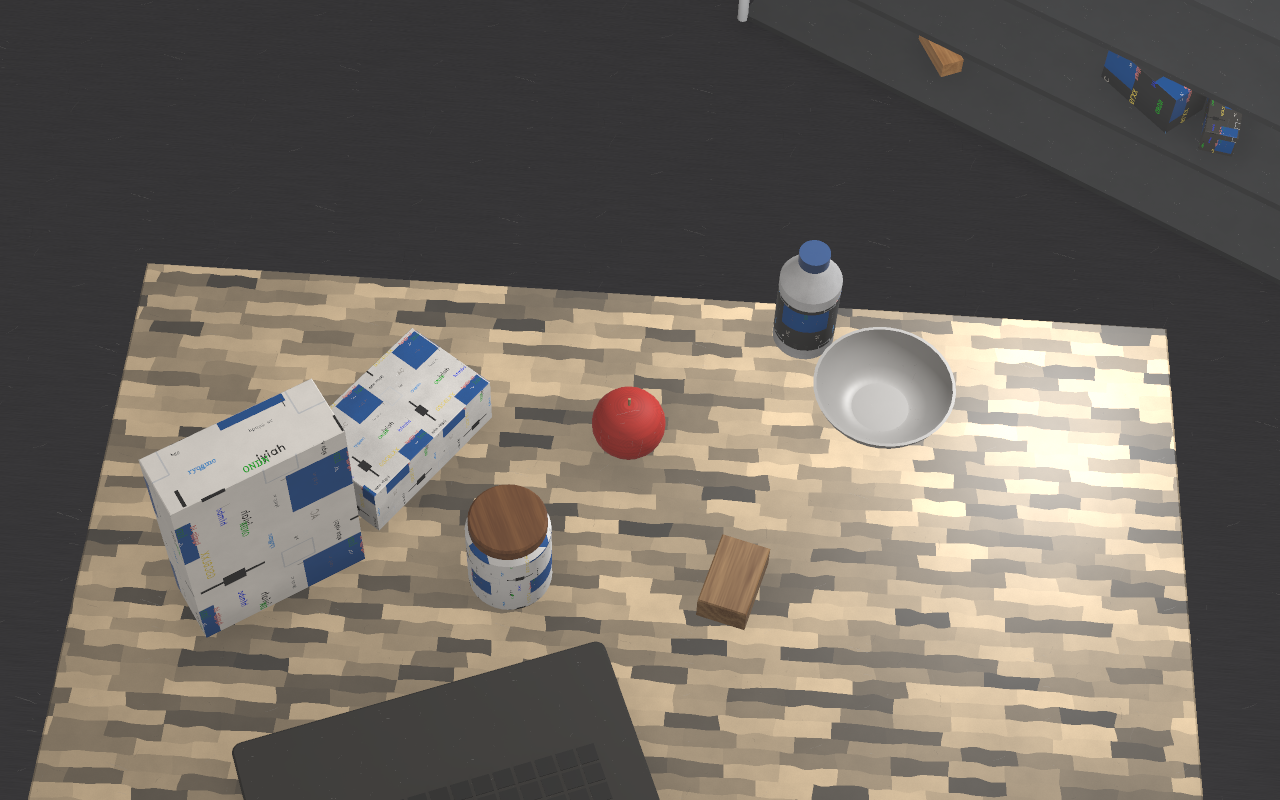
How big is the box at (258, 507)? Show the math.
Actual size ~ 17.2 cm
Endpoints: (167, 551), (349, 465)
Size in the image = sqrt((349 - 167)**2 + (551 - 465)**2) = 201 px
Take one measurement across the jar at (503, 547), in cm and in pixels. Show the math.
Actual size ~ 7.5 cm
Endpoints: (466, 547), (551, 547)
Size in the image = 551 - 466 = 85 px
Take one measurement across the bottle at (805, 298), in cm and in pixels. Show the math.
Actual size ~ 5.8 cm
Endpoints: (777, 294), (838, 304)
Size in the image = sqrt((838 - 777)**2 + (304 - 294)**2) = 62 px
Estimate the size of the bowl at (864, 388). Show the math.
Actual size ~ 13.6 cm
Endpoints: (813, 388), (955, 388)
Size in the image = 955 - 813 = 142 px
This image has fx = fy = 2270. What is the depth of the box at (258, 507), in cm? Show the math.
Depth = focal length * actual size / size in the image = 2270 * 17.2 / 201 = 194.2 cm
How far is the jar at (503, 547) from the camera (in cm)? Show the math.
Depth = focal length * actual size / size in the image = 2270 * 7.5 / 85 = 200.3 cm
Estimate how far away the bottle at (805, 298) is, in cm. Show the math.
Depth = focal length * actual size / size in the image = 2270 * 5.8 / 62 = 212.4 cm
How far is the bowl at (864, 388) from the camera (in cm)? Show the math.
Depth = focal length * actual size / size in the image = 2270 * 13.6 / 142 = 217.4 cm
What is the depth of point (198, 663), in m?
2.033
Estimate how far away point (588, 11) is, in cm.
327.8
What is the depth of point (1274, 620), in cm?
276.7
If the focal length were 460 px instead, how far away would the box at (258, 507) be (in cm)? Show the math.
Depth = focal length * actual size / size in the image = 460 * 17.2 / 201 = 39.4 cm
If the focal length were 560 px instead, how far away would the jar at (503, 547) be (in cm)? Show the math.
Depth = focal length * actual size / size in the image = 560 * 7.5 / 85 = 49.4 cm
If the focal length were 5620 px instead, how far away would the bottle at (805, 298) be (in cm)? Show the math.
Depth = focal length * actual size / size in the image = 5620 * 5.8 / 62 = 525.7 cm
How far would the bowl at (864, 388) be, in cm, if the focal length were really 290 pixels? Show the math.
Depth = focal length * actual size / size in the image = 290 * 13.6 / 142 = 27.8 cm
